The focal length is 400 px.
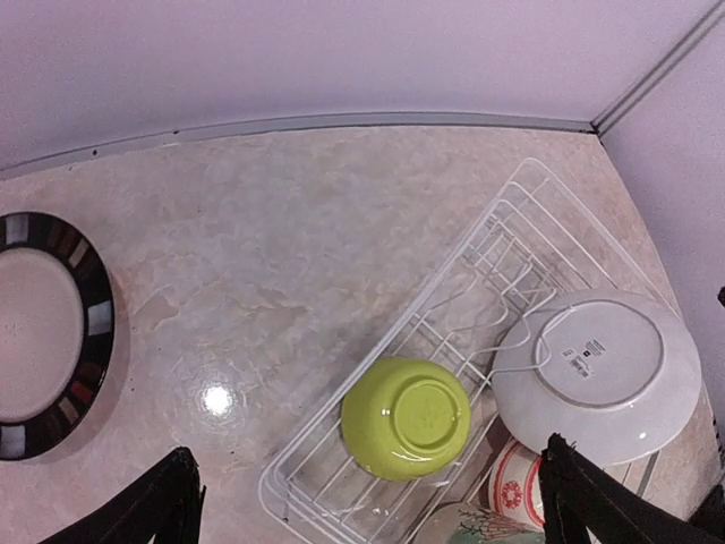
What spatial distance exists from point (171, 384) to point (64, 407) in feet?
0.328

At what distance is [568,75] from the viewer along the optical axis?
1.781 ft

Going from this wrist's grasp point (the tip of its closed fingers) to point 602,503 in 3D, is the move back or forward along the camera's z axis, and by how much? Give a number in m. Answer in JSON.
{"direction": "back", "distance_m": 0.033}

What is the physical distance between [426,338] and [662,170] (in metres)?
0.622

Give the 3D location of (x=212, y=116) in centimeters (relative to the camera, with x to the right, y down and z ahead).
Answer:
(-18.2, -18.9, 43.4)

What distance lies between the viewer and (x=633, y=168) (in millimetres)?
676

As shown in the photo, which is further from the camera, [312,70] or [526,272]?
[526,272]

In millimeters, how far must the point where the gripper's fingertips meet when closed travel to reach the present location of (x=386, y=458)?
204

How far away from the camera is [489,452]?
1.216ft

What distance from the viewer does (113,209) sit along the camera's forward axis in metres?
0.355

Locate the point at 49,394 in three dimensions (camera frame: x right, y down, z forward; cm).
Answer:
(-26.1, 10.1, 25.0)

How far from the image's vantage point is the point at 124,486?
26.6 centimetres

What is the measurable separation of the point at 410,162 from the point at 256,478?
0.393 metres

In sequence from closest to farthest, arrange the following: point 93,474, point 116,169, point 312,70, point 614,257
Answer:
1. point 93,474
2. point 116,169
3. point 312,70
4. point 614,257

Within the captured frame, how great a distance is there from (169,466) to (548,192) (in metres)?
0.592

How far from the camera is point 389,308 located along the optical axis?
0.401 metres

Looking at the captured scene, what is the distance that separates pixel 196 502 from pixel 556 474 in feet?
0.313

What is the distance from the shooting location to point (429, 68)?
0.470m

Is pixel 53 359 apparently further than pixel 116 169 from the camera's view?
No

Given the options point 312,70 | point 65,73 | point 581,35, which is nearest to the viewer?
point 65,73

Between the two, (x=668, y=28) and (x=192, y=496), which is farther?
(x=668, y=28)

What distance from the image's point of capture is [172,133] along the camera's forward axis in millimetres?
421

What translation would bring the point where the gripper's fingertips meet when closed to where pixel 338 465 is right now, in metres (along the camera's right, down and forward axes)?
(-0.024, 0.120, 0.234)

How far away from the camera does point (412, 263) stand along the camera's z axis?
0.430 metres

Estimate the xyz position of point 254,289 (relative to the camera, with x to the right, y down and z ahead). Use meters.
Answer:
(-0.103, 0.016, 0.369)

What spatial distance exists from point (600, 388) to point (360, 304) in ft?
0.785

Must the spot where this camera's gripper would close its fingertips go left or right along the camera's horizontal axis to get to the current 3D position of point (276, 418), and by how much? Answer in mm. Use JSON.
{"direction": "left", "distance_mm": 77}
